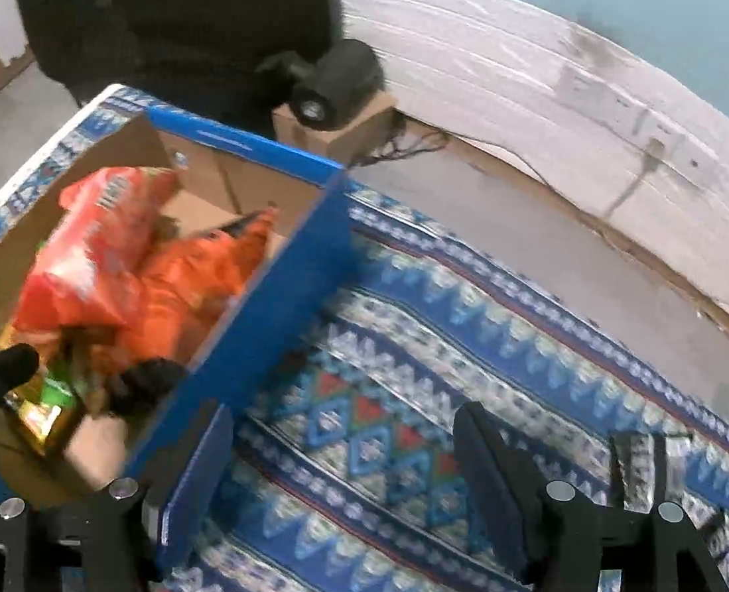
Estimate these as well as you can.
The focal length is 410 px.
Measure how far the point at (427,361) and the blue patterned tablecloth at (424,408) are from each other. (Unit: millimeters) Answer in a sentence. A straight line from the point at (427,361) to the blue patterned tablecloth at (424,408) would be 34 millimeters long.
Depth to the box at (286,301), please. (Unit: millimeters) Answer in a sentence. In this image, the depth of the box at (286,301) is roughly 260 millimeters.
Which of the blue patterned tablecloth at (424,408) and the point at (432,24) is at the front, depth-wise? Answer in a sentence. Of the blue patterned tablecloth at (424,408) and the point at (432,24), the camera is closer to the blue patterned tablecloth at (424,408).
